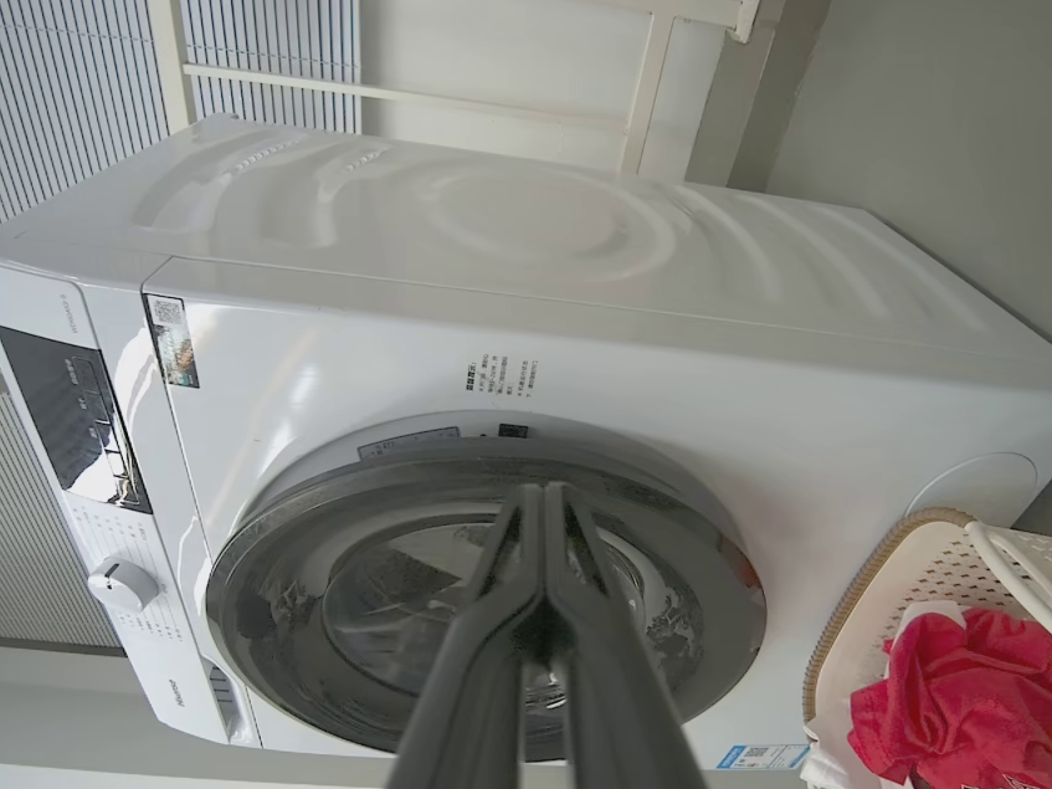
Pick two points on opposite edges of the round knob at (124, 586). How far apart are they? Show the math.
Actual span: about 5.0 cm
Edges: (95, 570), (149, 601)
Apparent span = sqrt((149 - 95)^2 + (601 - 570)^2) = 62 px
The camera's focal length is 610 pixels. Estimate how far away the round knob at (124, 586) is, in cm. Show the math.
Distance = focal length * actual span / apparent span = 610 * 5.0 / 62 = 49.2 cm
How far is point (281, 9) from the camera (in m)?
1.080
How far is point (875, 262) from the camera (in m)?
0.585
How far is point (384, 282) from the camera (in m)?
0.418
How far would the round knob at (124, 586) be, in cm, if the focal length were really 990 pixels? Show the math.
Distance = focal length * actual span / apparent span = 990 * 5.0 / 62 = 79.8 cm
